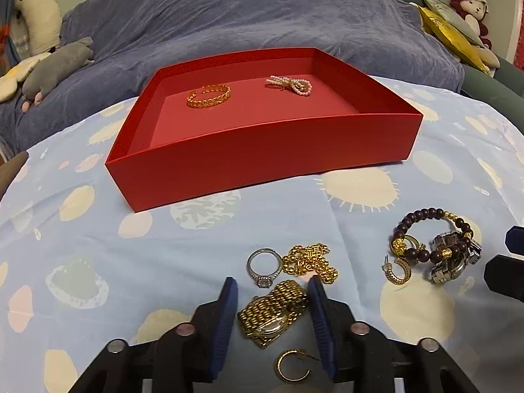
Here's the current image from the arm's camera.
Input: How wide must the gripper open to fit around the gold watch in cm? Just the number.
Output: 2.1
Input: Tell me how far into the scene the gold watch sits, measured from the camera. (in cm) Just the number.
Output: 11.2
